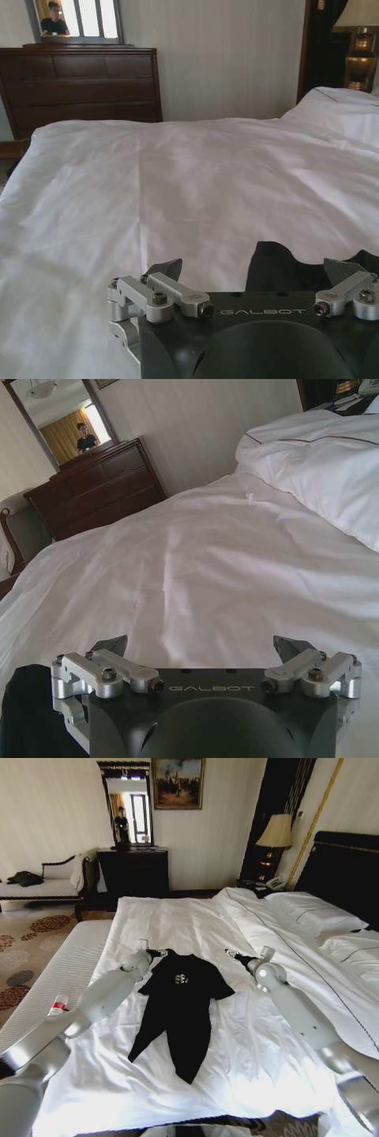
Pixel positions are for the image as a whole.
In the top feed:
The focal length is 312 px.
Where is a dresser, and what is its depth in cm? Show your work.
Location: (72, 84)
Endpoints: (0, 92), (157, 72)
Apparent span = √((157 − 0)² + (92 − 72)²) = 158 px
Actual span ≈ 113.8 cm
Depth = focal length × actual span / apparent span = 312 × 113.8 / 158 = 224.7 cm
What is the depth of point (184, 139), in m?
1.022
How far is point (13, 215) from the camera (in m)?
0.602
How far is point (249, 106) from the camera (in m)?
3.390
